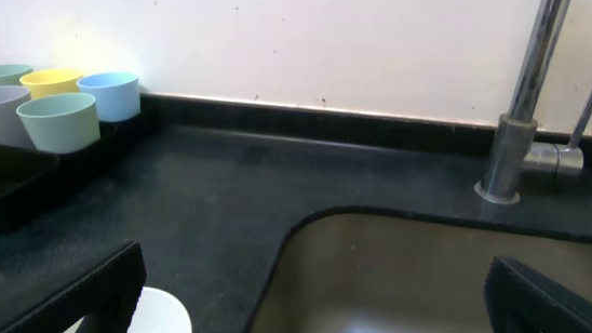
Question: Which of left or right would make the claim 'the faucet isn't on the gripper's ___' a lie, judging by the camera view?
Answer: Right

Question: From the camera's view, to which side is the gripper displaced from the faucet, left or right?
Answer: Left

